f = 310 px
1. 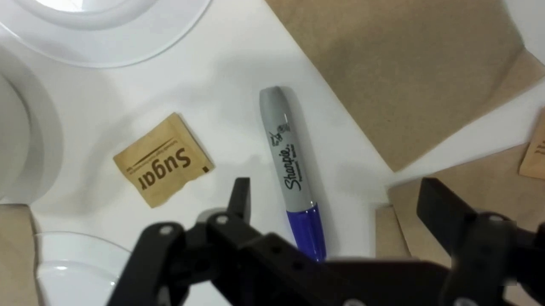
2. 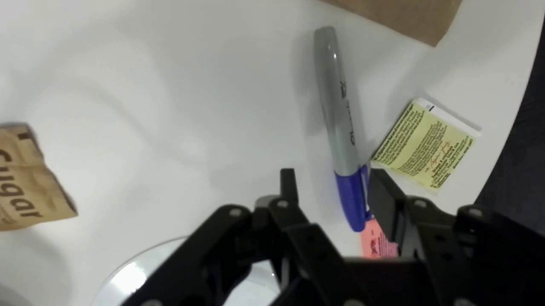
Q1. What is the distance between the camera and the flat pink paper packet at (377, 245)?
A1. roughly 259 millimetres

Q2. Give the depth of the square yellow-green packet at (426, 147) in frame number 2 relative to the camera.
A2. roughly 229 millimetres

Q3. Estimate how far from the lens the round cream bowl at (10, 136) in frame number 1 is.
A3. roughly 192 millimetres

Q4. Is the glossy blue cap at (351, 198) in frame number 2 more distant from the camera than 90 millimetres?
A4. yes

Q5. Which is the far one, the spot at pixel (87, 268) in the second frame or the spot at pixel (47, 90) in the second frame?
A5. the spot at pixel (87, 268) in the second frame

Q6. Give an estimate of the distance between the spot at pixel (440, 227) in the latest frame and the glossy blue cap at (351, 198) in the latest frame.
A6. roughly 119 millimetres

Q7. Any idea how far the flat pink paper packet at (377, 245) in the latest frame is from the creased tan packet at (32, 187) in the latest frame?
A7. roughly 243 millimetres

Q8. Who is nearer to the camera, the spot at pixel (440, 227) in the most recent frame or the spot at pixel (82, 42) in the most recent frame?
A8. the spot at pixel (440, 227) in the most recent frame

